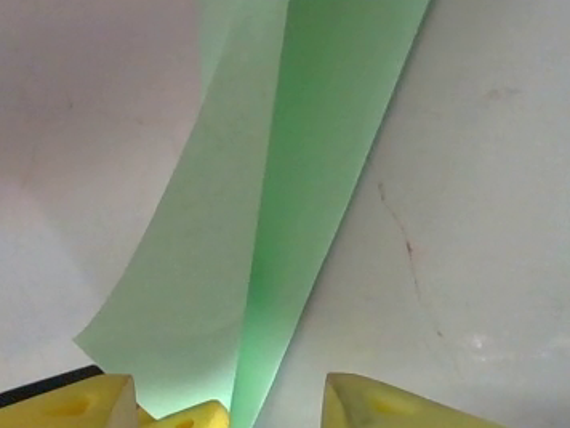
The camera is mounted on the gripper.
### How far does the camera sit from the sheet seen at <305, 117>?
6.7 in

### Check the photo: how much farther is pixel <4, 156> than pixel <441, 88>?
6.2 in

### Say the depth of pixel <101, 276>.
10.7 in

### I want to know how far pixel <189, 8> is from the camera.
7.2 in

### Do you think pixel <436, 0> or pixel <202, 20> is closer to the camera?
pixel <436, 0>

### Depth estimate for pixel <12, 379>, please.
15.6 in

### How far off is the sheet seen at <305, 117> from pixel <202, 20>?
1.8 in

### Next, the distance between pixel <101, 276> and pixel <12, 379>.
6.9 in

